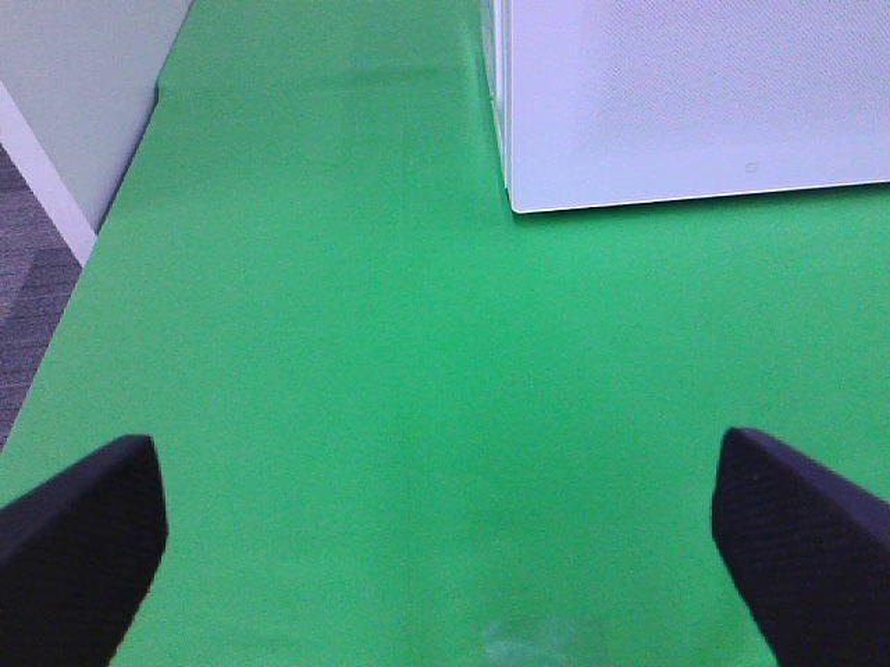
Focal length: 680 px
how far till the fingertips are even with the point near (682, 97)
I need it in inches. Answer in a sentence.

Depth-wise, along the approach, the point near (682, 97) lies in front of the fingers by 15.5 inches.

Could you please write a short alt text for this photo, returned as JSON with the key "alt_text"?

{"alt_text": "A mostly bare green surface with a pale, box-like object at the top right and dark gripper fingers at the lower left and right edges."}

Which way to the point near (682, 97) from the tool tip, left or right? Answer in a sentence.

With the gripper as reference, the point near (682, 97) sits to the right.

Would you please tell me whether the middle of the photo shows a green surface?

Yes, the middle of the photo shows a green surface.

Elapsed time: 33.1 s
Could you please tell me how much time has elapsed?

The elapsed time is 33.1 s.

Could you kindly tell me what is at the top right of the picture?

A pale panel or box-like object

